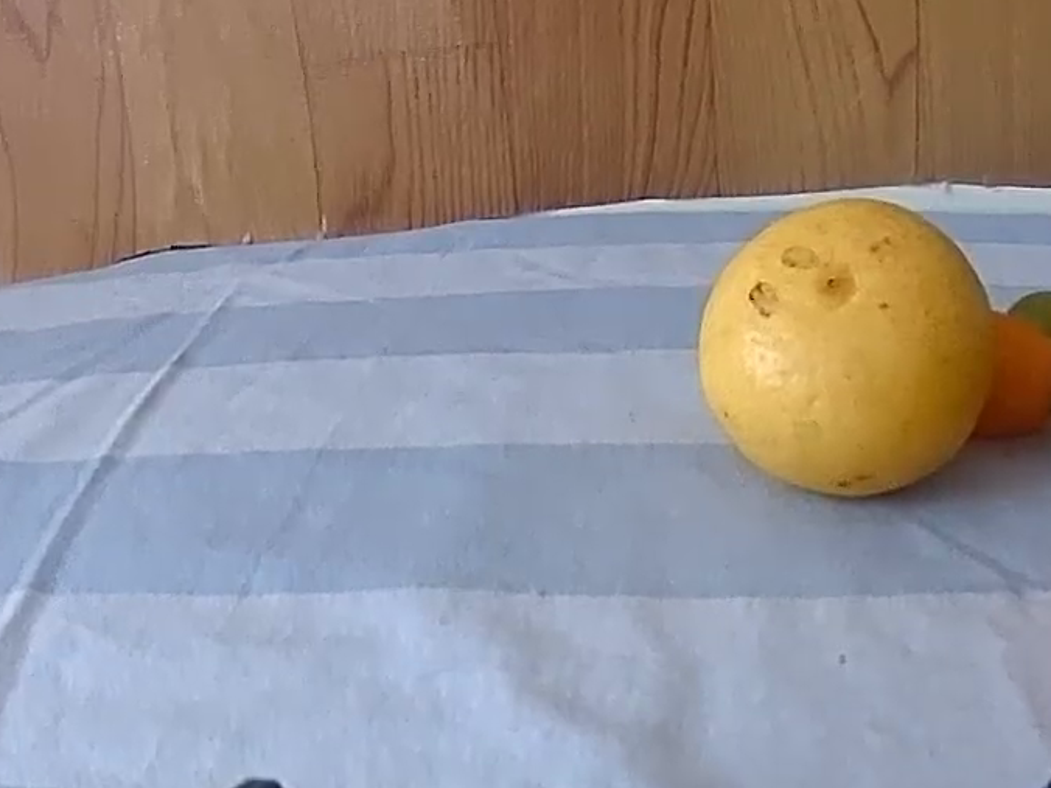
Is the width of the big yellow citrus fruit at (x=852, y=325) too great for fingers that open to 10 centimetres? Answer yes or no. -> No.
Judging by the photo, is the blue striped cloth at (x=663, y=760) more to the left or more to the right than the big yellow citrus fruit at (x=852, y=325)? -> Left.
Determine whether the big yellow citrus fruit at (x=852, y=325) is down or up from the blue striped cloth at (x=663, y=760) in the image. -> Up.
